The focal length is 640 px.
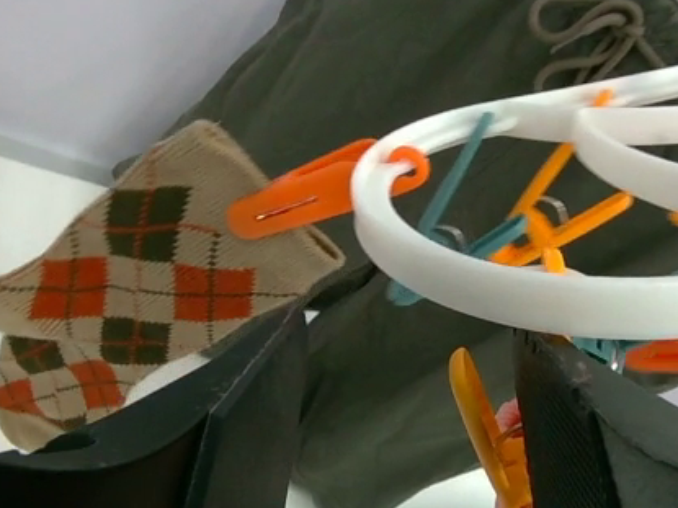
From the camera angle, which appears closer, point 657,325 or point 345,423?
point 657,325

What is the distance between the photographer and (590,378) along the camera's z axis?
9.6cm

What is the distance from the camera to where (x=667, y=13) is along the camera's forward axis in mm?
333

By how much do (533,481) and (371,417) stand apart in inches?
15.83

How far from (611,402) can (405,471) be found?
45.6 cm

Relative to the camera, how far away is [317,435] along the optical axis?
0.562 meters

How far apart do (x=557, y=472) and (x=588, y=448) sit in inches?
0.79

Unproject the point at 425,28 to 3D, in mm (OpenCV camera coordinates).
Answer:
(58, -151, 421)

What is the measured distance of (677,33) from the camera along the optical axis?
1.103ft

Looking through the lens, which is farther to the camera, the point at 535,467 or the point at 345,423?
the point at 345,423

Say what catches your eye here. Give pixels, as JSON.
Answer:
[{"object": "brown-orange diamond sock", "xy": [113, 288]}, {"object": "orange peg", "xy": [486, 423]}, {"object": "ring", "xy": [603, 293]}]

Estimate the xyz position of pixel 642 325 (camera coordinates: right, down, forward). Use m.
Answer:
(0.053, 0.013, 0.107)

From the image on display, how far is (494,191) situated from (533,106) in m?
0.264

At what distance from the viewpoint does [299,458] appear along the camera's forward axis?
57.0cm

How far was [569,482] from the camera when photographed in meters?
0.090

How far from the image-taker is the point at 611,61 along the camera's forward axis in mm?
353

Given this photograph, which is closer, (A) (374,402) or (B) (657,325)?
(B) (657,325)

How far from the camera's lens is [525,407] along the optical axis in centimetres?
12.6
